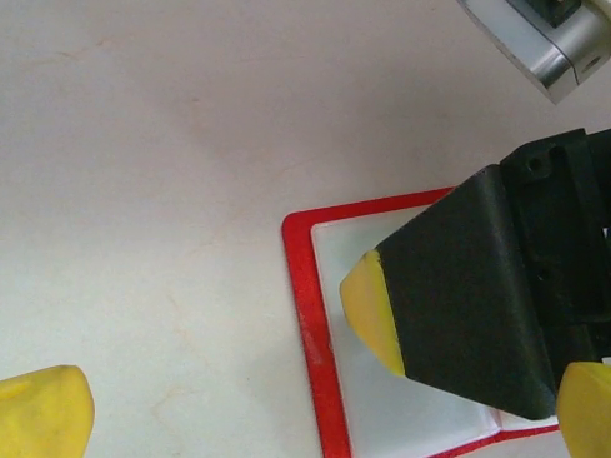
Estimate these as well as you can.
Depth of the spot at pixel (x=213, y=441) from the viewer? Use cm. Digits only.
18.4
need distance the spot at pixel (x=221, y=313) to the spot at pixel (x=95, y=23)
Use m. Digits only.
0.125
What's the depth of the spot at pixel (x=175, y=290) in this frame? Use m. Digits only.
0.187
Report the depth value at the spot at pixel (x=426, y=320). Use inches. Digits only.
5.0
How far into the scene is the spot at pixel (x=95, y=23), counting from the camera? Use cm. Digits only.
19.2
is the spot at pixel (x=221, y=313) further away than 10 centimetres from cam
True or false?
True.
